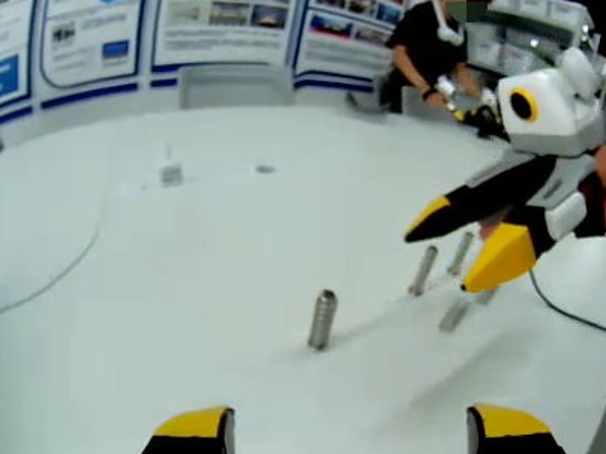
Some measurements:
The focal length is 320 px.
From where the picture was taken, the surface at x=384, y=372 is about 22.7 cm away.
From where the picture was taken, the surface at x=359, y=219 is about 43.7 cm away.
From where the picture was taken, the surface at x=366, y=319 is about 27.6 cm away.
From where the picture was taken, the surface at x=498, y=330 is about 27.5 cm away.
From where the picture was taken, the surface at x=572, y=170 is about 15.0 cm away.
